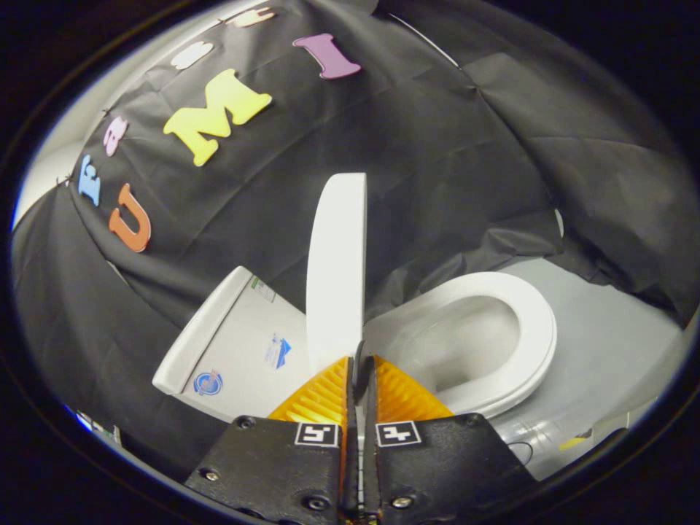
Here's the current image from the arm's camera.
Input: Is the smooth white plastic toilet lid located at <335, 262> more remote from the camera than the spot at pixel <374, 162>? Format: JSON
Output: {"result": false}
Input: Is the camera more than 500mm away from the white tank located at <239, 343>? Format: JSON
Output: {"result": false}
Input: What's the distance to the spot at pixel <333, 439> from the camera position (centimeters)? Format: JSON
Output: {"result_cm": 5.7}
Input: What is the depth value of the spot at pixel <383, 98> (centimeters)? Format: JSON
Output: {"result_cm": 66.7}
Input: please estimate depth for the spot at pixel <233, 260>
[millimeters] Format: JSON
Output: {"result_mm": 963}
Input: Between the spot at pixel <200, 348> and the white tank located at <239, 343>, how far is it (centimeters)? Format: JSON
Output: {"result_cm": 8.6}
